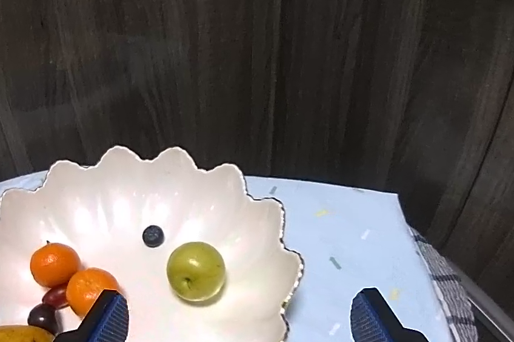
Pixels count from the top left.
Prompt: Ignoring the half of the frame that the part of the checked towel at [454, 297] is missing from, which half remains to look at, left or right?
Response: Right

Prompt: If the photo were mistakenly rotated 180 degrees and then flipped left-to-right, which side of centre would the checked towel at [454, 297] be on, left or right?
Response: Right

